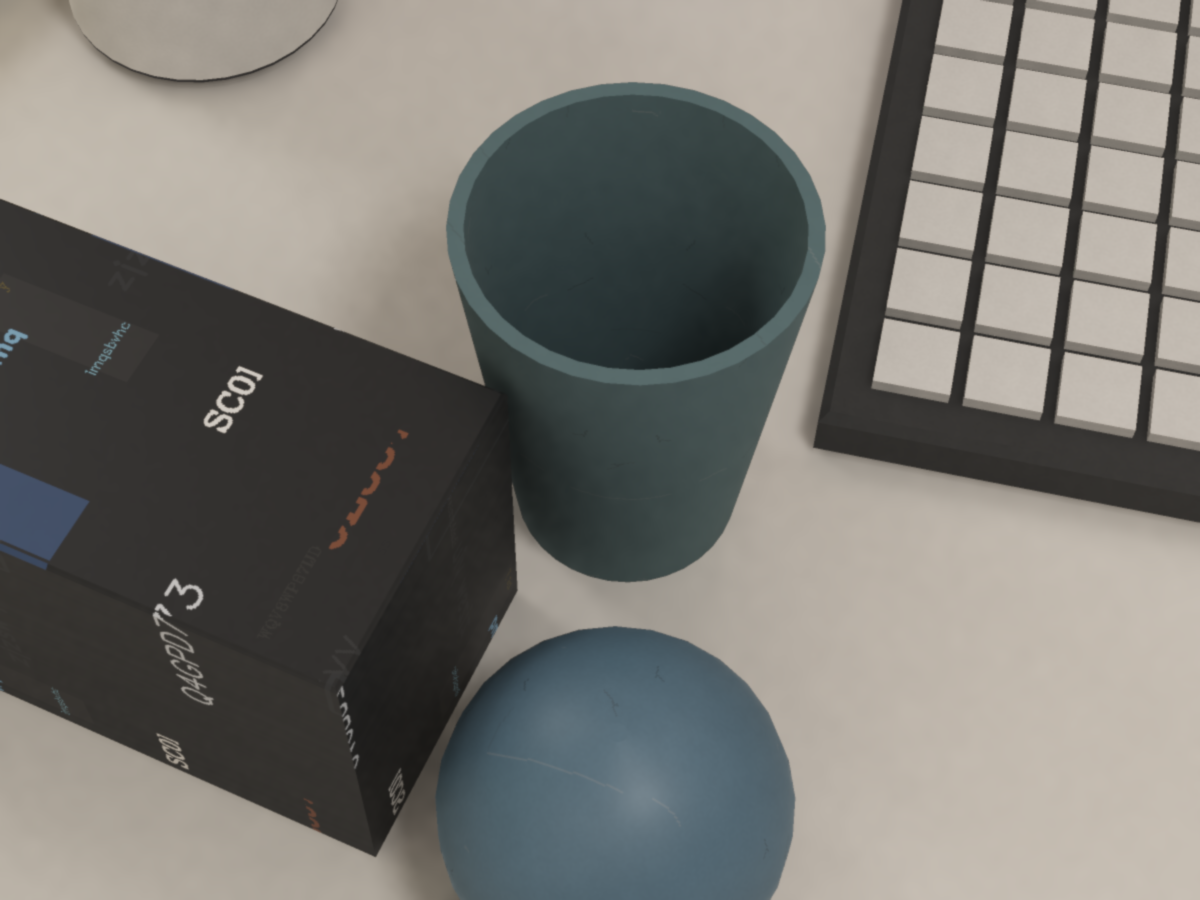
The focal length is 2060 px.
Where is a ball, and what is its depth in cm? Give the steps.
Pixel: (615, 777)
Endpoints: (441, 763), (788, 763)
Apparent size = 788 - 441 = 347 px
Physical size ≈ 5.9 cm
Depth = focal length · physical size / apparent size = 2060 · 5.9 / 347 = 35.0 cm
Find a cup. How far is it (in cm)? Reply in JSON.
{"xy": [633, 283], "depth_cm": 41.1}
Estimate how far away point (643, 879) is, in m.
0.33
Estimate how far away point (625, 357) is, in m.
0.43
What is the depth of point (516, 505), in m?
0.43
